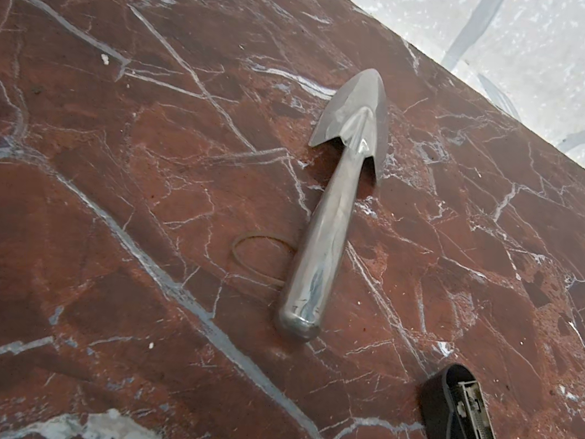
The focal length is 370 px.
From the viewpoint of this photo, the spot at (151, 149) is 24 centimetres away.
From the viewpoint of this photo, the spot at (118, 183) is 22 centimetres away.
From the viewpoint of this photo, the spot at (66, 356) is 16 centimetres away.
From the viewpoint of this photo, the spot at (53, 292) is 18 centimetres away.
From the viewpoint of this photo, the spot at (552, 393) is 24 centimetres away.
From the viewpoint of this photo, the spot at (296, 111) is 31 centimetres away.
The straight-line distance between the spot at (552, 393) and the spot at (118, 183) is 31 centimetres.
